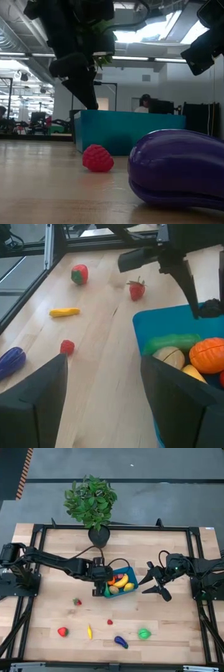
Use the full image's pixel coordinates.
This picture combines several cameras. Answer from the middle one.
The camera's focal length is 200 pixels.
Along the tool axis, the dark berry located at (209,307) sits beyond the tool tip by 0.145 m.
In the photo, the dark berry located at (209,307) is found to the right of the gripper.
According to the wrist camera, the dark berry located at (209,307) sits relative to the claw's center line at 0.001 m up.
